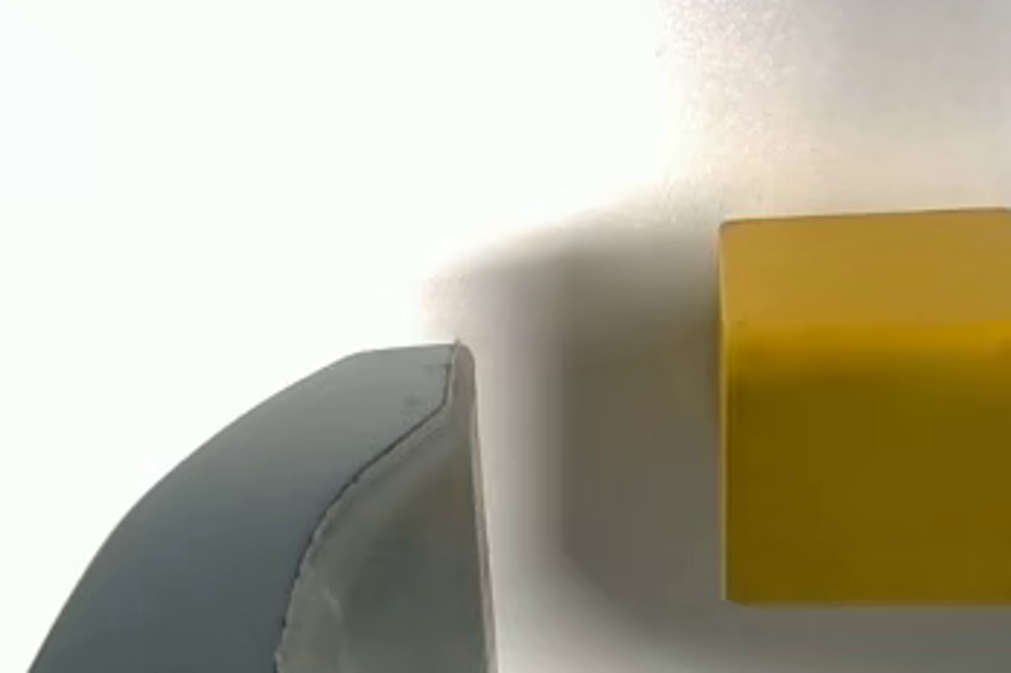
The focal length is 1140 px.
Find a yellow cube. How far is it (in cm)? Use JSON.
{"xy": [898, 345], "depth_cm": 12.9}
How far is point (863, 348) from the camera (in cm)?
12.9
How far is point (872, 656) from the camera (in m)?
0.201
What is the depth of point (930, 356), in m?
0.128
